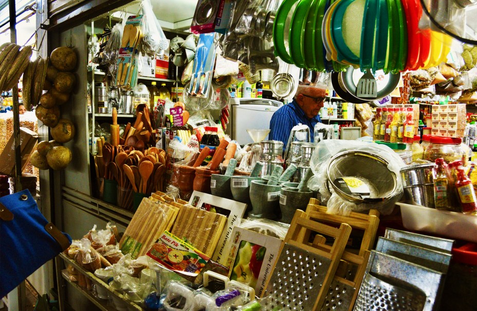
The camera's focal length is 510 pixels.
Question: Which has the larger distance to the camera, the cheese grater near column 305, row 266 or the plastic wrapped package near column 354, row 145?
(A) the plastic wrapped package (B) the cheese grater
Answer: (A) the plastic wrapped package

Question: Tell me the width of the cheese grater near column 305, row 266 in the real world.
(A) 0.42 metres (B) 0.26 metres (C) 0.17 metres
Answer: (C) 0.17 metres

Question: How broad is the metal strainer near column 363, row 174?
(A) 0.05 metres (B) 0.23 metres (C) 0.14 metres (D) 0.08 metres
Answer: (B) 0.23 metres

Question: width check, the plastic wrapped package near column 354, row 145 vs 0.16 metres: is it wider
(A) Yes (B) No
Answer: (A) Yes

